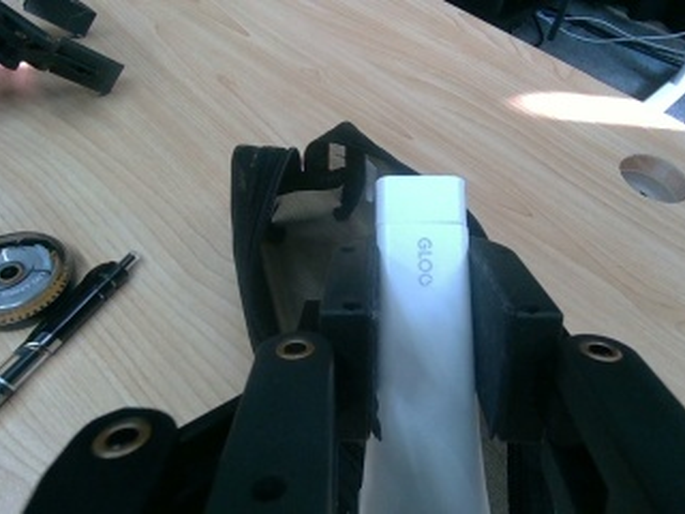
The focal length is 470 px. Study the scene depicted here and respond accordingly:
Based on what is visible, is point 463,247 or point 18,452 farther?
point 18,452

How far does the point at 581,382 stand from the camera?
63mm

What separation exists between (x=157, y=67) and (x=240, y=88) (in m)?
0.07

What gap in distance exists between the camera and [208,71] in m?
0.36

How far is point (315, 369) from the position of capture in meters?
0.07

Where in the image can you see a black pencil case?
(266, 230)

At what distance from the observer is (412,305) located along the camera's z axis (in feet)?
0.31

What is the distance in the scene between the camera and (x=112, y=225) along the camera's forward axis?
0.26m

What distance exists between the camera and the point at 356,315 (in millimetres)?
76

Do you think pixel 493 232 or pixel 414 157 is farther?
pixel 414 157

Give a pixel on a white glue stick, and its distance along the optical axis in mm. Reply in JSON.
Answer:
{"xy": [424, 354], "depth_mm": 92}

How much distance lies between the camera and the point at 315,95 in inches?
13.65

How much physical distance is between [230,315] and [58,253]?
0.09 m

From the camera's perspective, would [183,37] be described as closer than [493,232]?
No

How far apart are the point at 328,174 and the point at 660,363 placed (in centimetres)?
19.7

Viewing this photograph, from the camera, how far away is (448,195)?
4.29 inches

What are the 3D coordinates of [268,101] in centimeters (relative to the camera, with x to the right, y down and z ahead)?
(-5.2, -11.2, 33.9)

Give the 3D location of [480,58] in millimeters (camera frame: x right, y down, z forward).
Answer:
(119, -170, 391)

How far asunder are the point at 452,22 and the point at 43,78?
1.109 feet
